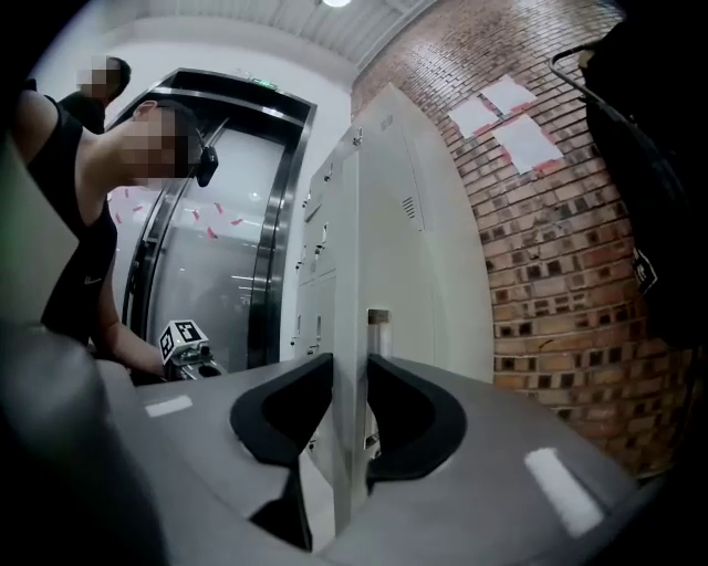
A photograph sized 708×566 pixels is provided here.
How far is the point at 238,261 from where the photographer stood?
984mm

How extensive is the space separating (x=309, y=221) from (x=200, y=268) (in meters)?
0.771

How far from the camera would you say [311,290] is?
80.6 cm

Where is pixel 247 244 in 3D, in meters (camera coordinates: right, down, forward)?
(-0.745, -0.248, 1.033)

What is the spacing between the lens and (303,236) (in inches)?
41.21

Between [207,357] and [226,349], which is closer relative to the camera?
[207,357]

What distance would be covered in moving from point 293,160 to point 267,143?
537 millimetres

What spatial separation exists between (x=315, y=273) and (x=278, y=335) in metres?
0.429

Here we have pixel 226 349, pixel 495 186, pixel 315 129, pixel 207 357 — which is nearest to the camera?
pixel 207 357

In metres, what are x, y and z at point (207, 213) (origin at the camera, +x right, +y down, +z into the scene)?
(-1.035, -0.469, 0.905)

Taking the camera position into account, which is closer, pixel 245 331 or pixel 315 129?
pixel 245 331

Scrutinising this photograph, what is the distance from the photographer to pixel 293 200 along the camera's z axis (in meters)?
1.072

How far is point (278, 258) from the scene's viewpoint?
958 mm

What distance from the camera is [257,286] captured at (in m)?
1.017

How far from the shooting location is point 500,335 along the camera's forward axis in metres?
0.469

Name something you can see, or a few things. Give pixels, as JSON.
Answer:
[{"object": "brick wall", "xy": [553, 278]}]

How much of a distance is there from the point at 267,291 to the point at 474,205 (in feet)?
4.059

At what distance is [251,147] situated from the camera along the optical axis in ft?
3.793
